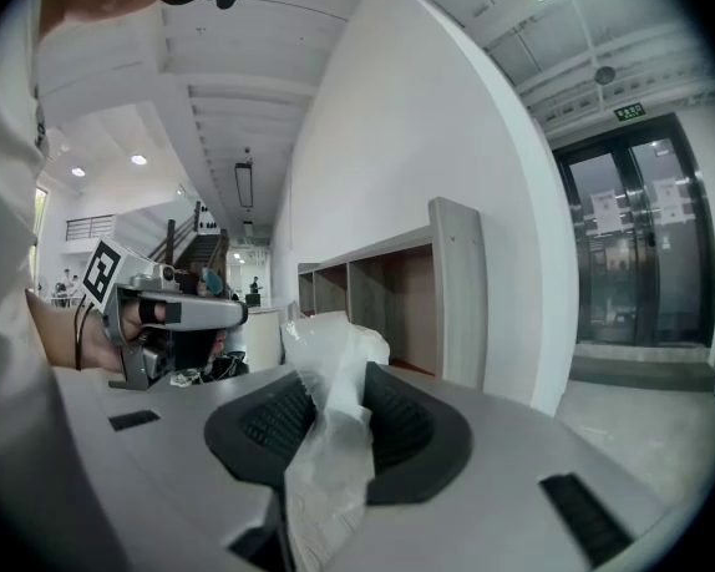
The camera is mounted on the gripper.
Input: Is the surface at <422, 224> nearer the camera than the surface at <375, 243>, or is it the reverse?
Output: The surface at <422, 224>
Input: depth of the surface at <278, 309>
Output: Approximately 1.485 metres
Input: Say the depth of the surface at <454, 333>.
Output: Approximately 0.241 metres
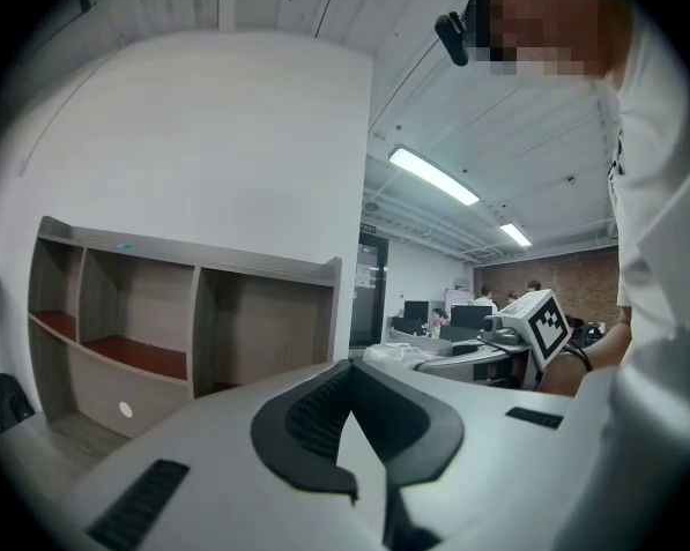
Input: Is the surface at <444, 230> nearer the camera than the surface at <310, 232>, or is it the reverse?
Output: The surface at <310, 232>
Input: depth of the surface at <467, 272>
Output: Approximately 4.596 metres
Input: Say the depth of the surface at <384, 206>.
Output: Approximately 2.565 metres
